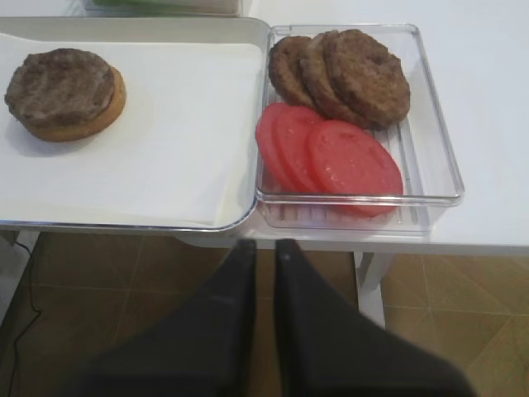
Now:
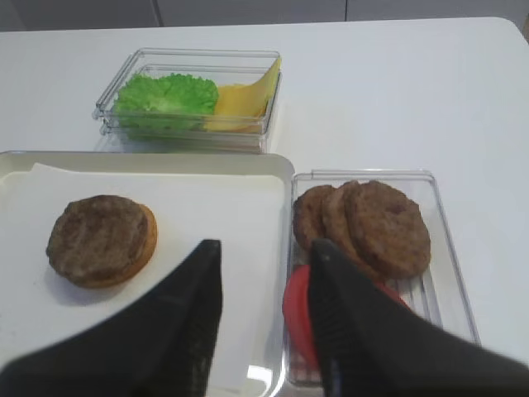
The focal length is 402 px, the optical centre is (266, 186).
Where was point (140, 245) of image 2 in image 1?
[107, 95]
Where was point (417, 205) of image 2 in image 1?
[399, 60]
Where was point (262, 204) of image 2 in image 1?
[238, 69]
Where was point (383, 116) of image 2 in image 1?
out of view
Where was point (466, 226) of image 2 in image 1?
[447, 86]
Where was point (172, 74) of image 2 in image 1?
out of view
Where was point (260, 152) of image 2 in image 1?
[236, 16]
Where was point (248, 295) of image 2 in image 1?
[222, 147]
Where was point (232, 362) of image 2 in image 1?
[205, 203]
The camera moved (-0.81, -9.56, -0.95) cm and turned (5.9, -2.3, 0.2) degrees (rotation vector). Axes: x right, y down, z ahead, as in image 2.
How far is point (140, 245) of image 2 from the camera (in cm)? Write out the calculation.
Same point in image 1: (107, 95)
Lens distortion: small
With the camera's turn undone = (107, 95) rotated by (-5.9, 2.3, -0.2) degrees = (128, 139)
Disparity in y = 139 - 245 = -106 px
Pixels from centre = 139 - 186 = -47 px
Depth = (focal length * move down - pixels from centre * move ahead) / disparity = (402 * (-9.56) - (-47) * (-0.95)) / (-106) = (-3843.12 - 44.65) / (-106) = -3887.77 / (-106) = 36.7 cm
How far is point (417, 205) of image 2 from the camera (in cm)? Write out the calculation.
Same point in image 1: (399, 60)
Lens distortion: small
With the camera's turn undone = (399, 60) rotated by (-5.9, 2.3, -0.2) degrees = (413, 102)
Disparity in y = 102 - 205 = -103 px
Pixels from centre = 102 - 186 = -84 px
Depth = (focal length * move down - pixels from centre * move ahead) / disparity = (402 * (-9.56) - (-84) * (-0.95)) / (-103) = (-3843.12 - 79.8) / (-103) = -3922.92 / (-103) = 38.1 cm
